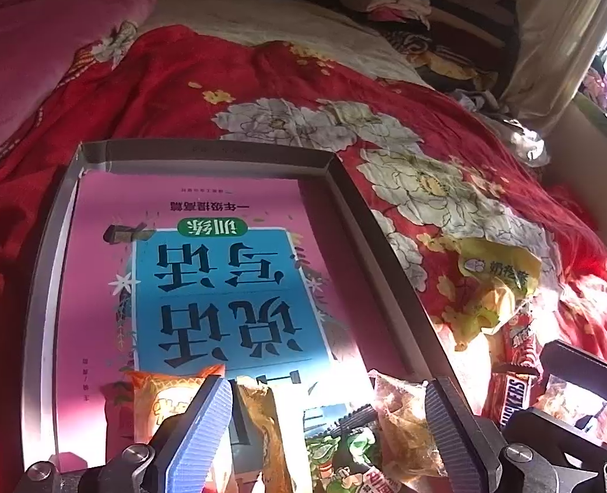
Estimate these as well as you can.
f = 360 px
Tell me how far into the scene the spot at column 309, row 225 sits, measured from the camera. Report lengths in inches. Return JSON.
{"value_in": 11.1}
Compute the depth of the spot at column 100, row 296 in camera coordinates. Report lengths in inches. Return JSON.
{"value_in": 7.4}
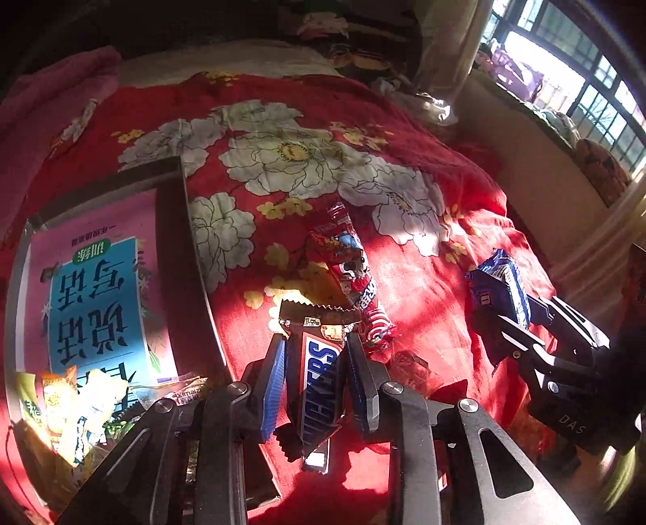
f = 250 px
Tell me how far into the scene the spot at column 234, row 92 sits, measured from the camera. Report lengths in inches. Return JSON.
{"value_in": 14.3}
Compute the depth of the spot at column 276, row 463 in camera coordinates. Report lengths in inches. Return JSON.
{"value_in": 5.1}
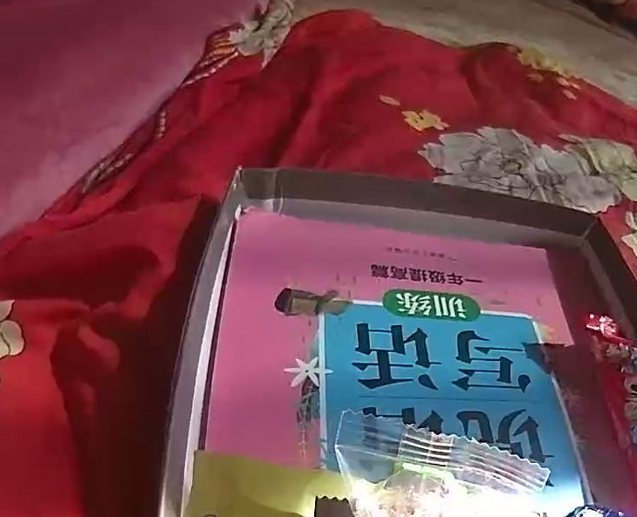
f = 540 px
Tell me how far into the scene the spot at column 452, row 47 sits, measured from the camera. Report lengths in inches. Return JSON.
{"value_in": 25.7}
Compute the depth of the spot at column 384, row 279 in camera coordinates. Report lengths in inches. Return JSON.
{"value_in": 10.9}
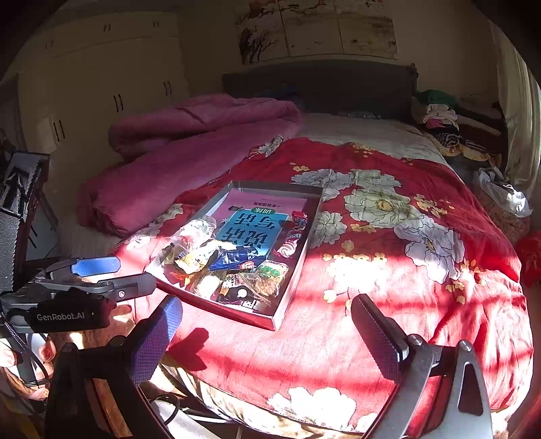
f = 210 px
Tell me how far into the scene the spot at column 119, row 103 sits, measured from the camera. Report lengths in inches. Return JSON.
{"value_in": 59.0}
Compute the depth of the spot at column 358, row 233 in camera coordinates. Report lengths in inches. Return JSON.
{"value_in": 12.6}
